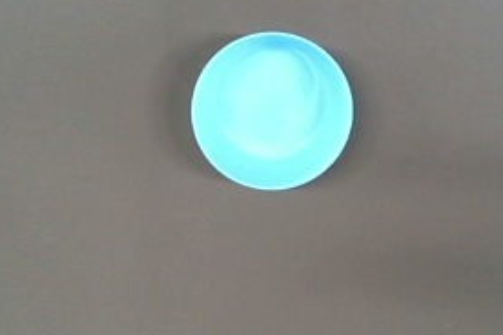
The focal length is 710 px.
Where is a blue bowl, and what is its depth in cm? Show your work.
Pixel: (272, 95)
Edge pixels: (215, 167), (328, 54)
Apparent size = sqrt((328 - 215)**2 + (167 - 54)**2) = 160 px
True size ~ 12.1 cm
Depth = focal length * true size / apparent size = 710 * 12.1 / 160 = 53.7 cm
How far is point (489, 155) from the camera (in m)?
0.581
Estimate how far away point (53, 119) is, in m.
0.563
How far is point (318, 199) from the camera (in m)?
0.587
